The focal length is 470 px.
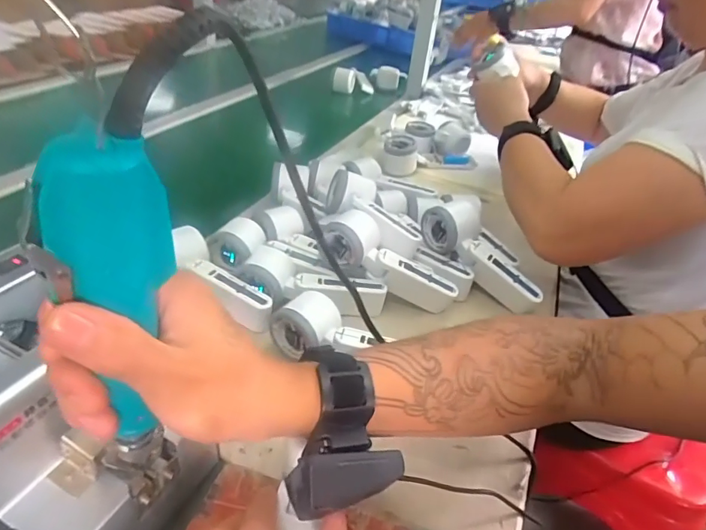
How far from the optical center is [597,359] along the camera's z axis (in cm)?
32.6

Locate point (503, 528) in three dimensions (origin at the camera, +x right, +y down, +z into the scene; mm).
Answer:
(116, 203, 363)

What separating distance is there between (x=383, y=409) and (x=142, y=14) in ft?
4.858

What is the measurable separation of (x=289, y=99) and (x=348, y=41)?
76.1cm

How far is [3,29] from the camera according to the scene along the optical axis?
1069mm

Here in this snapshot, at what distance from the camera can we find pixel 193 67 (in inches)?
62.73

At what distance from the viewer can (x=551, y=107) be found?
839 millimetres

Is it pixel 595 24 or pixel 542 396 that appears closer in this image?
pixel 542 396

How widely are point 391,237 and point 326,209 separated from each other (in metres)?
0.117

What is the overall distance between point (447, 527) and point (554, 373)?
14.7 cm

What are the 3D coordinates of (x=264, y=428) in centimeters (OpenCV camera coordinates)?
(-4.9, 9.0, 26.0)

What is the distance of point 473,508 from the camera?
0.374 metres

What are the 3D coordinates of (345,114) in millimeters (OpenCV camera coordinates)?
(-19, -380, 1186)

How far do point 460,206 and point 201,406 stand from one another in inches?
16.90

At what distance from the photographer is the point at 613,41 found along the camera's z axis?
1383mm

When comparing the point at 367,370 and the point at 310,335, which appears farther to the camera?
the point at 310,335

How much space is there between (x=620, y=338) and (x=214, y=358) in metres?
0.261

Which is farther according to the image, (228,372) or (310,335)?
(310,335)

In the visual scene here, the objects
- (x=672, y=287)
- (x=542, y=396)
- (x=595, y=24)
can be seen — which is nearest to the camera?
(x=542, y=396)

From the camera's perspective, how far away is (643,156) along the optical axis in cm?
47.4

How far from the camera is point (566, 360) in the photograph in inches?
12.97

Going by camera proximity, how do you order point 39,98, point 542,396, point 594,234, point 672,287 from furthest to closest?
point 39,98 → point 672,287 → point 594,234 → point 542,396

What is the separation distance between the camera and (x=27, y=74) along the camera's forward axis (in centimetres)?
106.3
